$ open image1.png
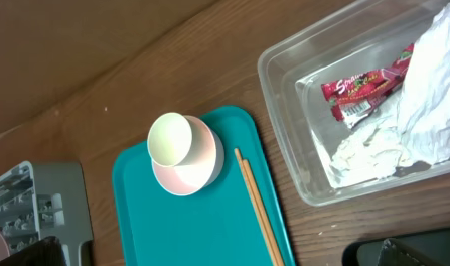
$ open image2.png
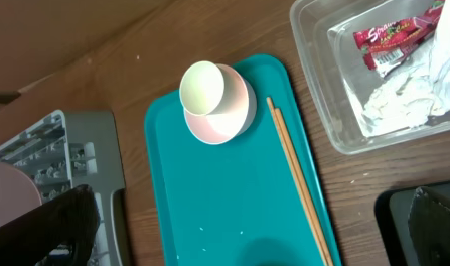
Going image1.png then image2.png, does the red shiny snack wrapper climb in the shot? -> yes
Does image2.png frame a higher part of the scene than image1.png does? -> no
